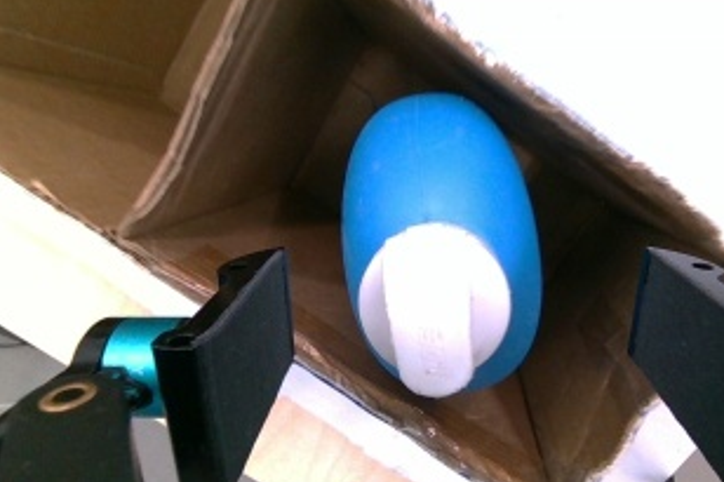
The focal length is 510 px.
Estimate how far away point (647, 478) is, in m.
0.34
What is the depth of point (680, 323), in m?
0.09
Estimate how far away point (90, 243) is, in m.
0.33
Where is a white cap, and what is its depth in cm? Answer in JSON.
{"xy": [433, 299], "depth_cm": 9.8}
